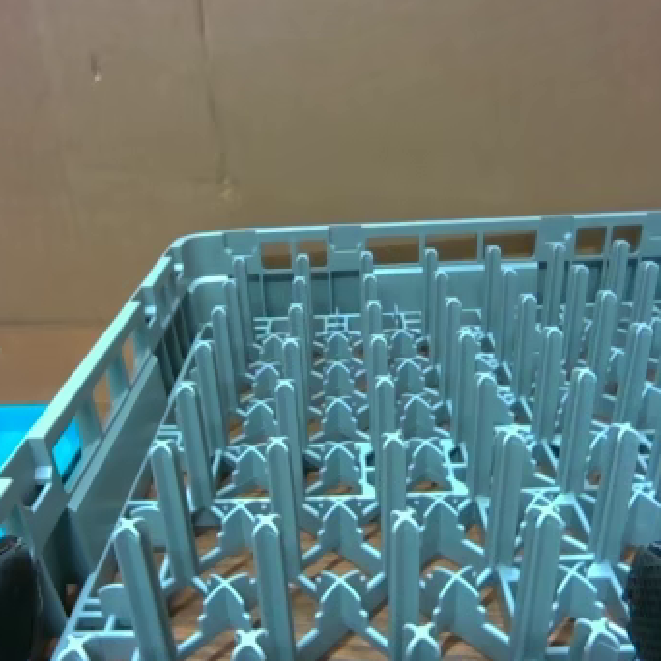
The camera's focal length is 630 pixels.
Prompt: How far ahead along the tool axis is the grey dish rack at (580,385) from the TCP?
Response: 21.6 cm

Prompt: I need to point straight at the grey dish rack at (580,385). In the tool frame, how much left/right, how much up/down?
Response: Right: 12.8 cm, down: 8.4 cm

